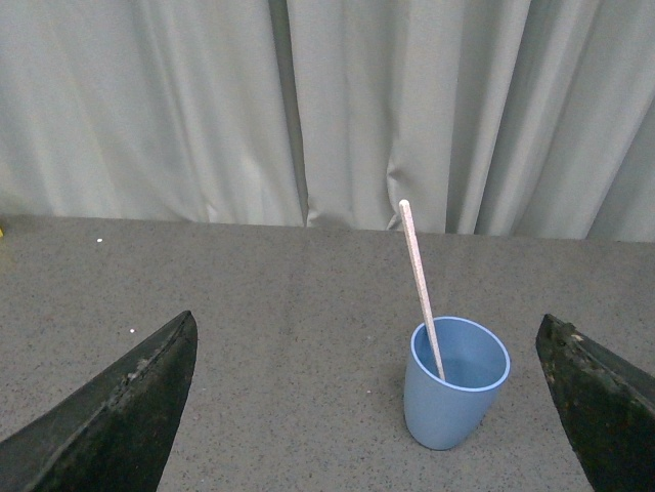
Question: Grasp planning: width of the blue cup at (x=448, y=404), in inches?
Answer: 2.9 in

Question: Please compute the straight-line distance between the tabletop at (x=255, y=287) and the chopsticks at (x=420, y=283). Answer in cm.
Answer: 29.4 cm

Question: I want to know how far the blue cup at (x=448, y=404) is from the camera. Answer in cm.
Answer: 31.9 cm

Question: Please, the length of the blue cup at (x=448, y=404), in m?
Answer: 0.119 m

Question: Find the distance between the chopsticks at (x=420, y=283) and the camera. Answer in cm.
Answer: 31.5 cm

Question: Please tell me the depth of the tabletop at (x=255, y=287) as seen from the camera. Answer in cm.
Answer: 55.5 cm

